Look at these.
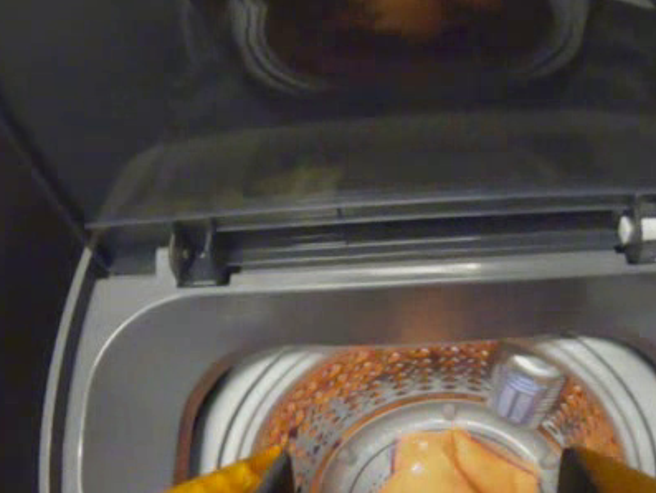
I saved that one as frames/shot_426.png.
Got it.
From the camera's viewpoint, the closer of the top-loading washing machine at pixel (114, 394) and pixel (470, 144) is pixel (470, 144).
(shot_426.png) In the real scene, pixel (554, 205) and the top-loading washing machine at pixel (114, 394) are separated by 248 mm, point to point.
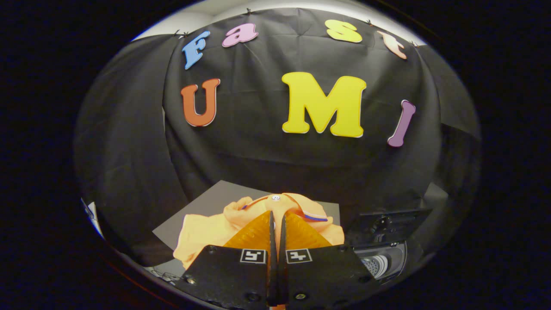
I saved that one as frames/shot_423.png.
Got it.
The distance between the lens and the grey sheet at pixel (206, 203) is 305 mm.
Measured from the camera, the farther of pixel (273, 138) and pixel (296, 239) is pixel (273, 138).
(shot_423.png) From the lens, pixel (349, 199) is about 722 mm away.
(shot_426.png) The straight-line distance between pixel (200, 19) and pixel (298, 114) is 61 mm.
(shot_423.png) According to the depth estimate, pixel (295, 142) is 614 mm from the camera.
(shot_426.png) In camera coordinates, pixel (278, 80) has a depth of 194 mm.
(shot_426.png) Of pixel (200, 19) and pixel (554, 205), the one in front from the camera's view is pixel (200, 19).
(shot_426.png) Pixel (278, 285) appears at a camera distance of 263 mm.
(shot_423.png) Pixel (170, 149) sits 747 mm from the camera.
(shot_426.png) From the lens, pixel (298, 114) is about 209 mm away.
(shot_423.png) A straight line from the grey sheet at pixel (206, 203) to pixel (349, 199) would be 755 mm long.
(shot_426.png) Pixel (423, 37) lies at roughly 171 mm from the camera.
